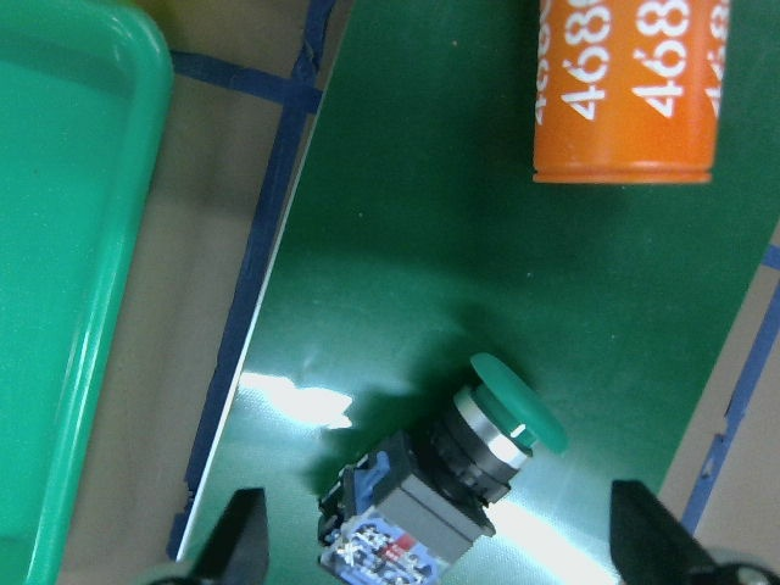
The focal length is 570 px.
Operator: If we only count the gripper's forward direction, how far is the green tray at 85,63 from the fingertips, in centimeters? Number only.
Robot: 7.4
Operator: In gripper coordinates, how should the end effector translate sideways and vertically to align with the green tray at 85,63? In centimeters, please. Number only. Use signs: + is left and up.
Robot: 13.1, 13.9
